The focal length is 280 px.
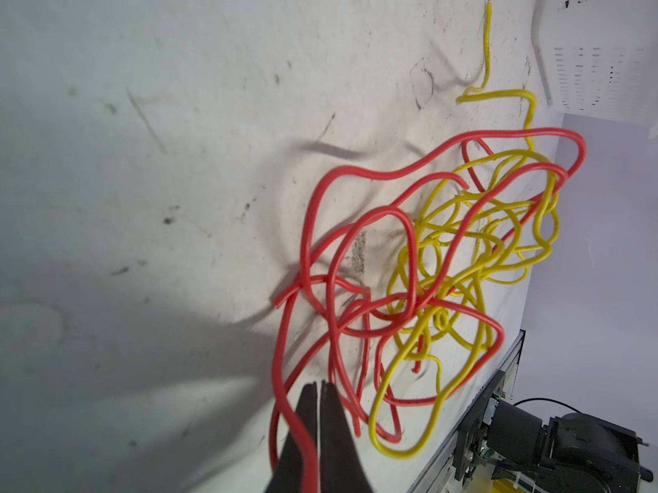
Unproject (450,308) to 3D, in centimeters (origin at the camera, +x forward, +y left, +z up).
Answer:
(11.4, -4.8, -2.3)

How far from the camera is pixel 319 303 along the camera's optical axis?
0.10 metres

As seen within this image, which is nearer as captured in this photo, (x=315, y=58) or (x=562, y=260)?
(x=315, y=58)

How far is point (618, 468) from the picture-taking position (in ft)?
0.97

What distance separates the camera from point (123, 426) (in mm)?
65

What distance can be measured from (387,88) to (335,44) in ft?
0.11

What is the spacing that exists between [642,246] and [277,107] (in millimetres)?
724

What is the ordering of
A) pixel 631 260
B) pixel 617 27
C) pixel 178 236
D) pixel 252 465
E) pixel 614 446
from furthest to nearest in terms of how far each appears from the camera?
pixel 631 260, pixel 614 446, pixel 617 27, pixel 252 465, pixel 178 236

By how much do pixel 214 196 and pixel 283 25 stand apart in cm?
4.8

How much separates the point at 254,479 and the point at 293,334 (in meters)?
0.05

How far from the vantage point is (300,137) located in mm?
87

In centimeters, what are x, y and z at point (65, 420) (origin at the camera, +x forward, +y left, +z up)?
(5.6, 5.5, -3.4)

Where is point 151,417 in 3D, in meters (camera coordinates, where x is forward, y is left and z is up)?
(0.069, 0.045, -0.040)

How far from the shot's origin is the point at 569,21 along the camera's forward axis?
0.24 meters

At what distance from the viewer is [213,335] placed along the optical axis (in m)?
0.08

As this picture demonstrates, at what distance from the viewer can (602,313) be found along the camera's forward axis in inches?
21.95

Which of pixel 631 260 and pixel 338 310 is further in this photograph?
pixel 631 260

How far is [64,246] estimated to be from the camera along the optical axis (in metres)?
0.05

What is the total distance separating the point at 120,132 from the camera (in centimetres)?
5.4

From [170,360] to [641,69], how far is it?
389 millimetres

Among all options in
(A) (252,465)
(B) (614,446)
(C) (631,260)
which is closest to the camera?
(A) (252,465)

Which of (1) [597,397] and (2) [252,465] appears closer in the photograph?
(2) [252,465]

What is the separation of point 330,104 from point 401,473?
237 millimetres
